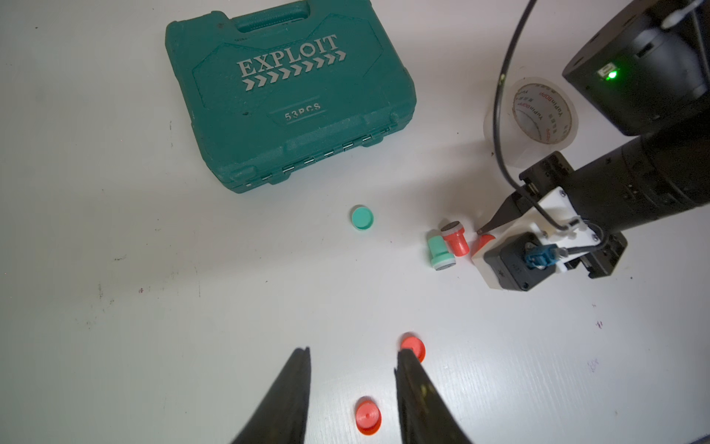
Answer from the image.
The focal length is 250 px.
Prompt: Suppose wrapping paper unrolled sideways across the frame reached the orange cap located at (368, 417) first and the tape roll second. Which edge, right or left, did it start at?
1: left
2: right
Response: 1

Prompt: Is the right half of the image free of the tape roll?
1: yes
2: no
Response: 2

